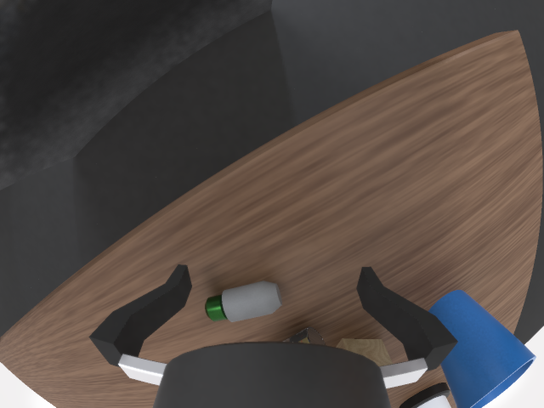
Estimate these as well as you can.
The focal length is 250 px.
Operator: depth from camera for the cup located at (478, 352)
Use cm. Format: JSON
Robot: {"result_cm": 11.3}
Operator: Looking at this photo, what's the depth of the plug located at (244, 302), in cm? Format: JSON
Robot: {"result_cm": 13.7}
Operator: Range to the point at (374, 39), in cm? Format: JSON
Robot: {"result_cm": 76.6}
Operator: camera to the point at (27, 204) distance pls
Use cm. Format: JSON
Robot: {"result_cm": 92.4}
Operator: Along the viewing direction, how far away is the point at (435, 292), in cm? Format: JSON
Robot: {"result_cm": 17.3}
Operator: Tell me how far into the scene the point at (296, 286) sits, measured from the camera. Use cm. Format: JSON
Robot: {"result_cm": 15.7}
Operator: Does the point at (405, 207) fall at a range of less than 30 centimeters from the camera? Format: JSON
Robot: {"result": true}
